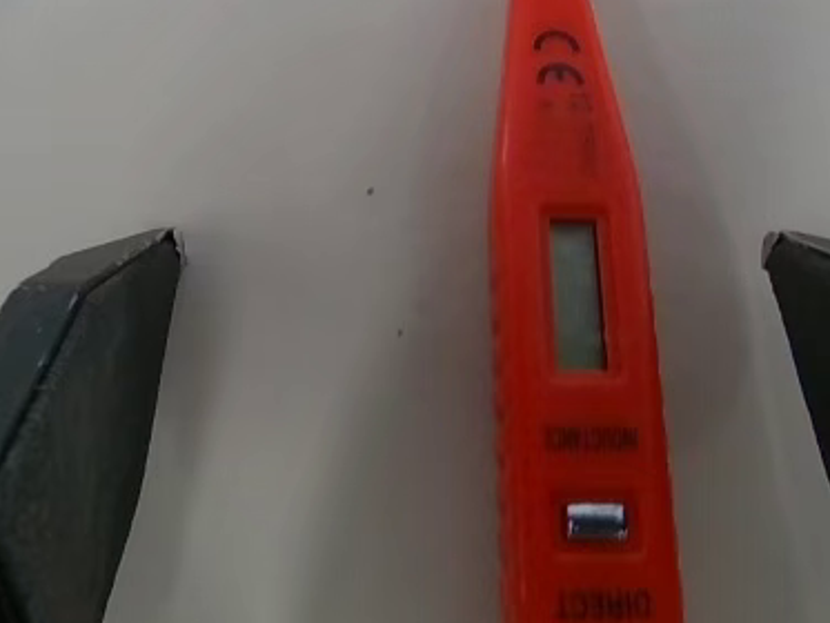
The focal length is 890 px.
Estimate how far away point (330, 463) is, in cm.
9.6
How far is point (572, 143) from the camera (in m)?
0.095
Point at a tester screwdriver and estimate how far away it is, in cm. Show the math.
Pixel: (568, 283)
Endpoints: (492, 253), (646, 249)
Span in the image = √((646 - 492)² + (253 - 249)²) = 154 px
Actual span ≈ 1.6 cm
Depth = focal length × actual span / span in the image = 890 × 1.6 / 154 = 9.2 cm
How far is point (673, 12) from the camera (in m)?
0.113
